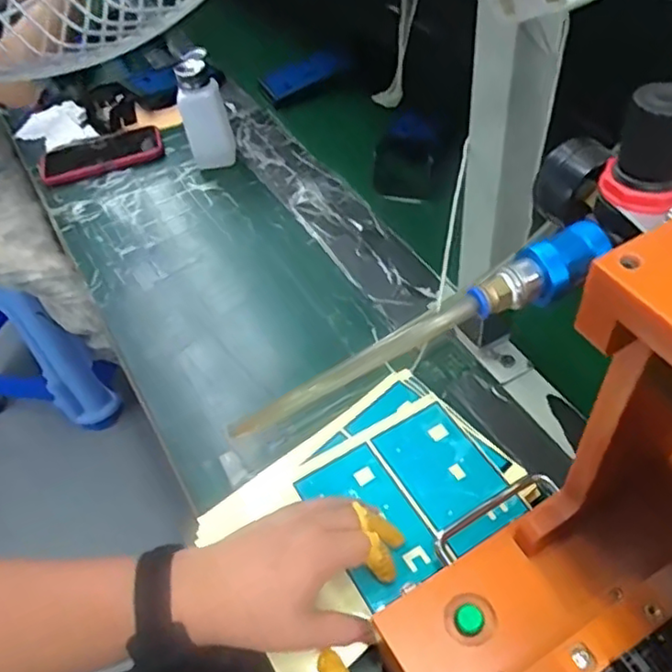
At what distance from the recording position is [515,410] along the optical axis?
0.58 metres

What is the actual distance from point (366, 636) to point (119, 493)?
1.47m

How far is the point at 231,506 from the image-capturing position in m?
0.52

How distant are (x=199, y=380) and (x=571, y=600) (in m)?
0.43

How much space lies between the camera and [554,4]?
334mm

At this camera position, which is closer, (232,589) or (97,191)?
(232,589)

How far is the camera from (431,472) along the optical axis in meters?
0.51

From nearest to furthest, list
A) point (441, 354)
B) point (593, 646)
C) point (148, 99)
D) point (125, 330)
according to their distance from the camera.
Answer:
1. point (593, 646)
2. point (441, 354)
3. point (125, 330)
4. point (148, 99)

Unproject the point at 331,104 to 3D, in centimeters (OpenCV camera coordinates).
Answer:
(-0.6, -36.4, 101.9)

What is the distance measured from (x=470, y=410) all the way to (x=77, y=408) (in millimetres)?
1179

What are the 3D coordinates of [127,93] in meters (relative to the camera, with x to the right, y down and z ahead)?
(-0.313, -0.365, 1.001)

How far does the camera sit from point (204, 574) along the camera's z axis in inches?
15.62

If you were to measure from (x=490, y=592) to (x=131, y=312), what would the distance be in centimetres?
51.9

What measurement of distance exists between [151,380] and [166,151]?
15.49 inches

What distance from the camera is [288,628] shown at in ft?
1.28

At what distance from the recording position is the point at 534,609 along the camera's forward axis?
1.161ft

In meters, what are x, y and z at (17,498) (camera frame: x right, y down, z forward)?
(-0.847, 0.436, 1.730)

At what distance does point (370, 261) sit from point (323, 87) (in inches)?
15.72

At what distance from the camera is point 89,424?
151.4 cm

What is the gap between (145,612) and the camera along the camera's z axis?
386mm

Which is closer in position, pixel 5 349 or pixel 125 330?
pixel 125 330

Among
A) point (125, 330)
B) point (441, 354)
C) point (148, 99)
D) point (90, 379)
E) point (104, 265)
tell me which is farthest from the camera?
point (90, 379)

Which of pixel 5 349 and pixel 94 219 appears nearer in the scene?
pixel 94 219
